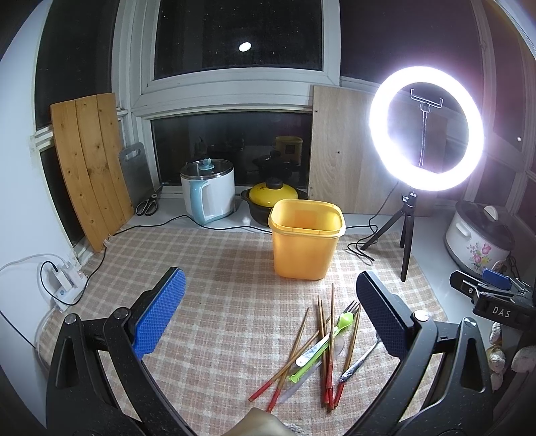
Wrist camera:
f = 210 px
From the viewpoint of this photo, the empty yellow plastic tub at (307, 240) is 36.2 cm away.
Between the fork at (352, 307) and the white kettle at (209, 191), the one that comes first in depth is the fork.
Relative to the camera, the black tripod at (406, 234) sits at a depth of 40.1 cm.
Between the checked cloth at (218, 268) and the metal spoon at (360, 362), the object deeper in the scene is the checked cloth.
